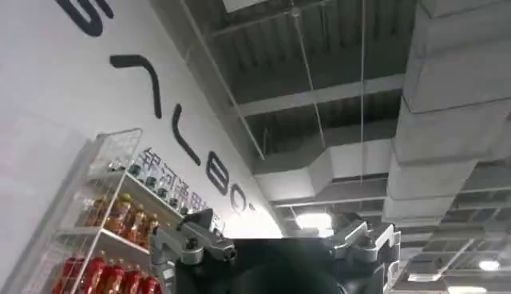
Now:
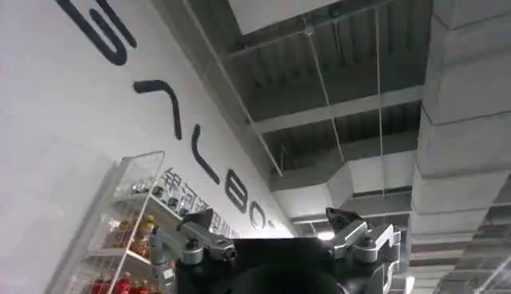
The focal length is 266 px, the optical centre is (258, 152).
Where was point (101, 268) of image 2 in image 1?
[73, 246]
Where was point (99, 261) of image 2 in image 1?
[71, 240]
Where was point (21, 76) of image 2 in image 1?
out of view
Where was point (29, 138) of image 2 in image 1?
out of view
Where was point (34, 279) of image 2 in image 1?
[0, 257]
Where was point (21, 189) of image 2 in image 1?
out of view
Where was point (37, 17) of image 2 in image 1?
out of view
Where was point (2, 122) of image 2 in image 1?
out of view
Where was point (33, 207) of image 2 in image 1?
out of view
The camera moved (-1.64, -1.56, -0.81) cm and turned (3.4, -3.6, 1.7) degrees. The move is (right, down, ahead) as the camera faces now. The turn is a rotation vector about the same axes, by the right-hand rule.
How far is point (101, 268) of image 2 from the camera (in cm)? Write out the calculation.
Same point in image 1: (73, 246)
Lens distortion: small
Corrected for the turn = (73, 246) rotated by (-3.4, 3.6, -1.7) degrees = (96, 265)
Shift in x = 96 - 101 = -5 px, too small to triangulate
Depth by eye ~ 122.2 cm
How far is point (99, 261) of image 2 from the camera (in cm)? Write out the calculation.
Same point in image 1: (71, 240)
Lens distortion: small
Corrected for the turn = (71, 240) rotated by (-3.4, 3.6, -1.7) degrees = (94, 259)
Shift in x = 94 - 99 = -5 px, too small to triangulate
Depth by eye ~ 122.7 cm
